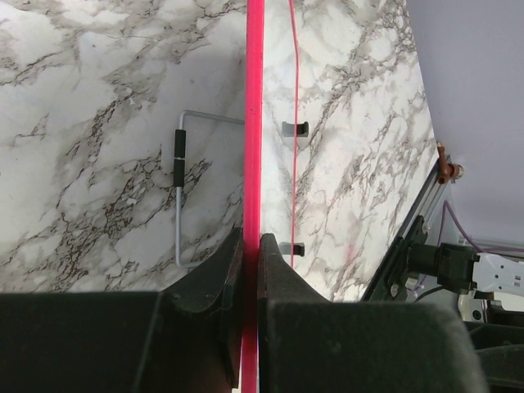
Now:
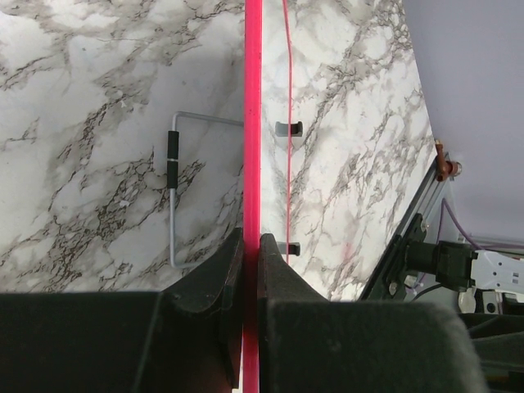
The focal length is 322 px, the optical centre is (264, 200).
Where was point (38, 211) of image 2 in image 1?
[46, 208]
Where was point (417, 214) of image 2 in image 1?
[418, 216]
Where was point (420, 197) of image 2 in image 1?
[422, 199]
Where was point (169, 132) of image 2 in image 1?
[177, 130]
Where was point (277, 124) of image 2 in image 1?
[284, 124]
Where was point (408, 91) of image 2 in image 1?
[411, 93]
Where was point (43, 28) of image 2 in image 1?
[54, 24]
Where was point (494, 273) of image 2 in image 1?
[496, 276]
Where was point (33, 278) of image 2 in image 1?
[40, 276]
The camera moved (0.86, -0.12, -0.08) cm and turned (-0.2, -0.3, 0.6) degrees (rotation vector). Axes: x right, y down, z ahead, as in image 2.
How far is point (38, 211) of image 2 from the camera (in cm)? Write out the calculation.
Match in image 1: (46, 208)
Lens distortion: small
With the camera's turn undone = (46, 208) rotated by (0.2, 0.3, -0.6) degrees = (49, 209)
Parallax in x = 49 - 38 = 11 px
Pixels from centre = 49 - 264 = -215 px
Depth = (focal length · move right - pixels from centre · move ahead) / parallax = (322 · 0.86 - (-215) · (-0.08)) / 11 = (276.92 - 17.2) / 11 = 259.72 / 11 = 23.6 cm
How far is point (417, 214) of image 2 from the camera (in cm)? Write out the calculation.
Match in image 1: (418, 216)
Lens distortion: small
With the camera's turn undone = (418, 216) rotated by (0.2, 0.3, -0.6) degrees = (420, 213)
Parallax in x = 420 - 417 = 3 px, too small to triangulate
Depth ≈ 72.0 cm
